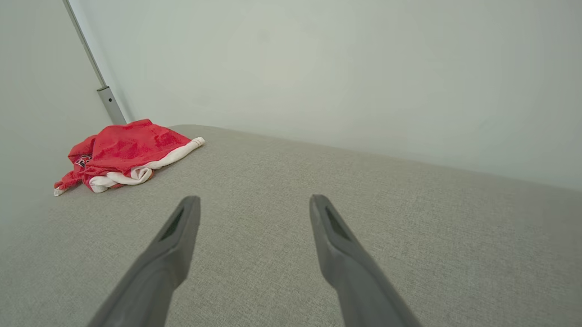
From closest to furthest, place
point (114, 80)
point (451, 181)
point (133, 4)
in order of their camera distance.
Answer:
point (451, 181) → point (133, 4) → point (114, 80)

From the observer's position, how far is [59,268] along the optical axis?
0.28 meters

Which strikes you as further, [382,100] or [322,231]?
[382,100]

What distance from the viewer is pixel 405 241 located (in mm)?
261

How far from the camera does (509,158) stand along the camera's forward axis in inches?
17.88

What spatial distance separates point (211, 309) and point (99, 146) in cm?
34.8

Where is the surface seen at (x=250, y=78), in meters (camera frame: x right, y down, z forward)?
(-0.092, -0.192, 0.626)

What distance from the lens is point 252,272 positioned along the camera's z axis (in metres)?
0.24

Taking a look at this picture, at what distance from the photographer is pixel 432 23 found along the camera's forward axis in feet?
1.37

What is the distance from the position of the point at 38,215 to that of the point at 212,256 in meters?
0.32

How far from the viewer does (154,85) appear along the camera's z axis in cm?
82.3

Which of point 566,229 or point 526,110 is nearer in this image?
point 566,229

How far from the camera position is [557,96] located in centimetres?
39.0

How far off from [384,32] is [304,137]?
26.1cm

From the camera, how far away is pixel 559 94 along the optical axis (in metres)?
0.39

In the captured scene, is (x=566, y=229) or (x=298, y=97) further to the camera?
(x=298, y=97)

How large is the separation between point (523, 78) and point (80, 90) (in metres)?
1.12

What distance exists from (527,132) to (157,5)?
2.583ft

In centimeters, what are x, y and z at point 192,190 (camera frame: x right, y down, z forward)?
(-13.0, 3.6, 35.3)

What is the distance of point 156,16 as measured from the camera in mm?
672

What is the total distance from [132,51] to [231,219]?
759 mm

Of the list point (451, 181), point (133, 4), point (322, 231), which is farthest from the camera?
point (133, 4)

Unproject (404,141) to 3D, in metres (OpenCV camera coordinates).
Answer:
(0.205, -0.040, 0.526)
